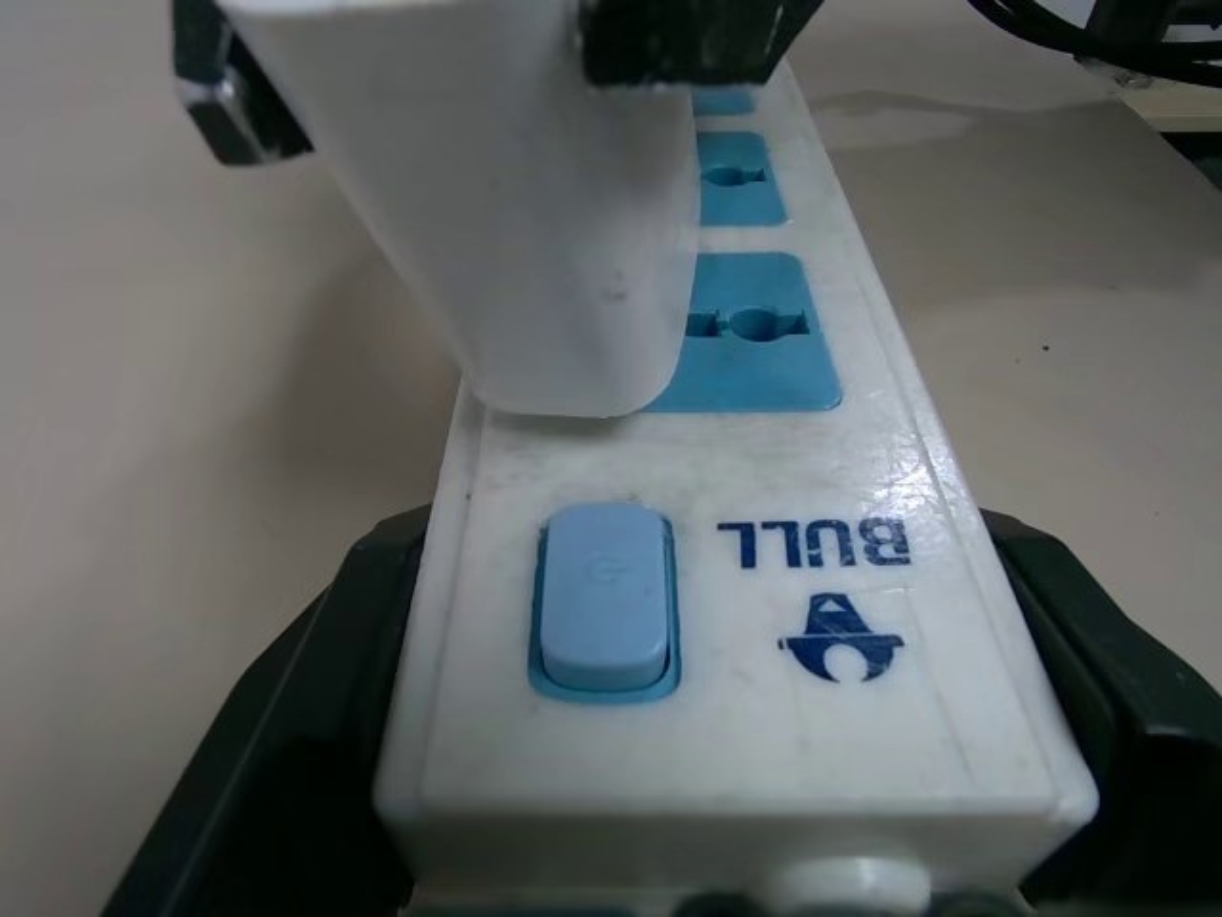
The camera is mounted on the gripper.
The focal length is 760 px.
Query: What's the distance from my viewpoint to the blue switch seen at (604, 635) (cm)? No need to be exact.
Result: 6 centimetres or so.
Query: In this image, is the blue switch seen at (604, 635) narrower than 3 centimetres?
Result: Yes.
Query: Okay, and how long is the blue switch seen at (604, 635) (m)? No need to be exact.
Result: 0.02 metres.
